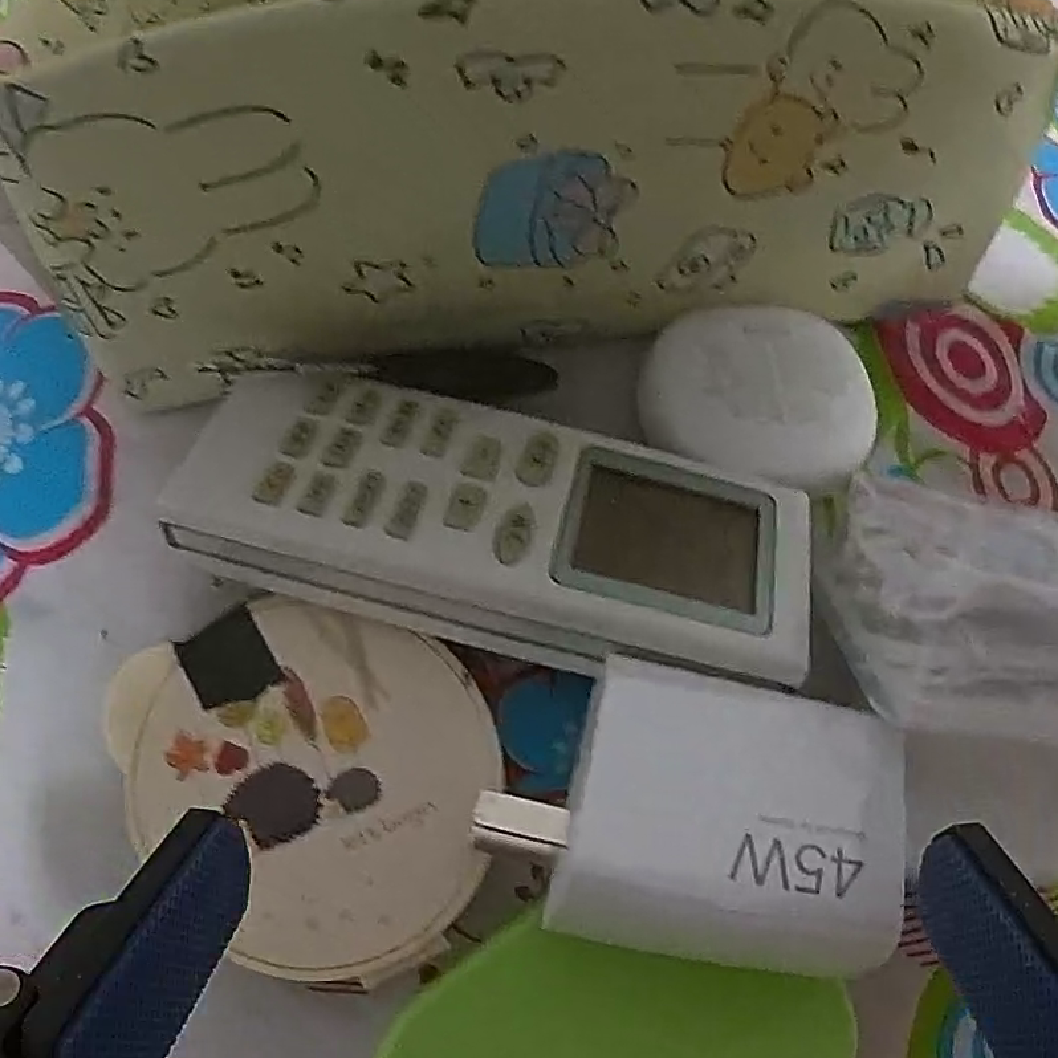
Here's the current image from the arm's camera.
pos of the white charger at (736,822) relative to cam, x forward, y right, z down, in mm
Answer:
(121, 25, 37)
Where in 3D space is the white remote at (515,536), relative to the camera? Use the camera axes x forward, y right, z down and give the answer in mm.
Answer:
(141, -11, -8)
